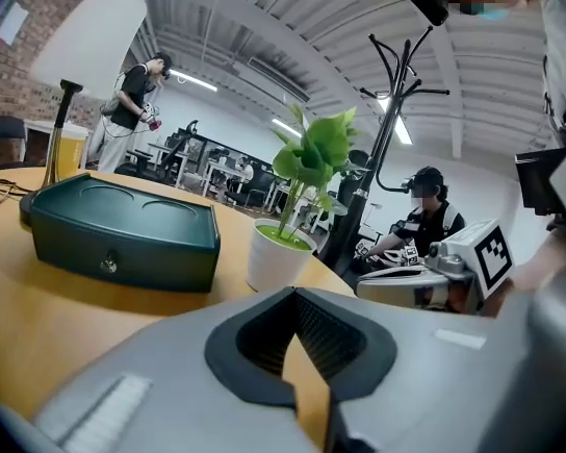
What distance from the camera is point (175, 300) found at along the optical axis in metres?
0.16

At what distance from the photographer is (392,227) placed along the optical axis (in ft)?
9.06

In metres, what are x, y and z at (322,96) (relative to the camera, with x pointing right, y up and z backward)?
(0.812, 2.742, -2.627)

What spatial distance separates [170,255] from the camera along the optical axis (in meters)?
0.15

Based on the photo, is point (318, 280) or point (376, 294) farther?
point (318, 280)

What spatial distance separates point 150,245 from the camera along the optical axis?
0.441 feet

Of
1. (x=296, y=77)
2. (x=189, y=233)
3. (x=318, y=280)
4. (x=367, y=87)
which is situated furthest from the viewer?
(x=296, y=77)

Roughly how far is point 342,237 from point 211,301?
451mm

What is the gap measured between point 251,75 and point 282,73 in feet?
2.06

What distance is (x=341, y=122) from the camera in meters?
0.16

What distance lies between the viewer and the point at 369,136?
3212 millimetres

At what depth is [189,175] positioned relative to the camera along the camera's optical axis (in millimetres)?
4284

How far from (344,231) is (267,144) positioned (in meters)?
5.11

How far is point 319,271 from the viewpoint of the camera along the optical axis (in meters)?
0.39

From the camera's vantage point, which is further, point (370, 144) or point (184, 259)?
point (370, 144)

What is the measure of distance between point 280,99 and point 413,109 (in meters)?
2.66

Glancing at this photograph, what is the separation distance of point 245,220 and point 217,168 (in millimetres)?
3014

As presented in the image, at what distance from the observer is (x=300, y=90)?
93.47 inches

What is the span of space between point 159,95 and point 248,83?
2.76 meters

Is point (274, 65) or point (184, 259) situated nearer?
point (184, 259)

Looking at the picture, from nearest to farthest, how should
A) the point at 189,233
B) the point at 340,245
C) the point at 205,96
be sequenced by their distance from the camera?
1. the point at 189,233
2. the point at 340,245
3. the point at 205,96

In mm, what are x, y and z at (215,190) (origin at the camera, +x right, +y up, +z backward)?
(-1775, 938, -3907)

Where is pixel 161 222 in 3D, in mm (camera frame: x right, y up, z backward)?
(-153, 2, -172)
